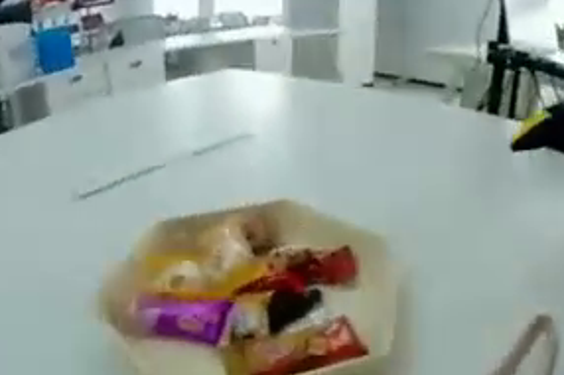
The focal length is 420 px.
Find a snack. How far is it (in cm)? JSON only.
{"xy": [294, 352], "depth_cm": 23.6}
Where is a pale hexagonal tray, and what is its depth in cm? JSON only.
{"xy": [190, 372], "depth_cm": 23.0}
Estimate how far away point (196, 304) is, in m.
0.259
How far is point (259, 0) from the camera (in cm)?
494.3
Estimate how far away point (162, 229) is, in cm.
32.7
